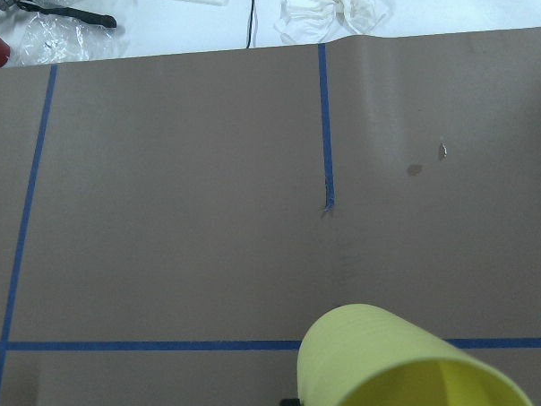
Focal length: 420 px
the point at [421, 151] or the point at [73, 47] in front	the point at [421, 151]
Euclidean distance the point at [421, 151] to the point at [15, 231]	53.4 centimeters
the point at [15, 231] camera range	55.1 centimeters
the point at [197, 265] / the point at [416, 185] distance	28.2 centimeters
